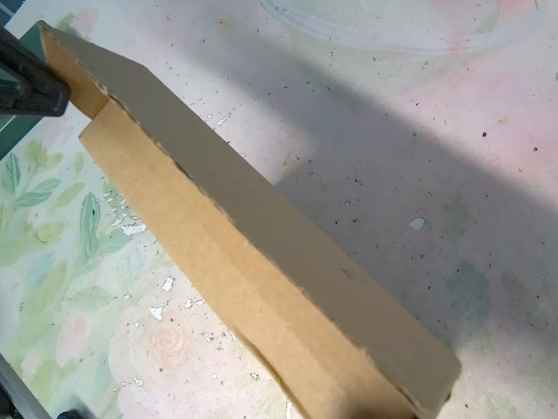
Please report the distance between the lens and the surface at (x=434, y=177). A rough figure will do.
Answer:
roughly 26 cm
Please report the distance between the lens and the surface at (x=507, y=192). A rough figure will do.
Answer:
roughly 23 cm
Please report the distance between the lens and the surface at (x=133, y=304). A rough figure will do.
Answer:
roughly 34 cm
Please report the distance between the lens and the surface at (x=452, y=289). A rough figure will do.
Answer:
roughly 23 cm
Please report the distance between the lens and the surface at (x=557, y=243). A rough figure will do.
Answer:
roughly 21 cm
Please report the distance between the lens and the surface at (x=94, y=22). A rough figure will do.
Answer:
roughly 49 cm
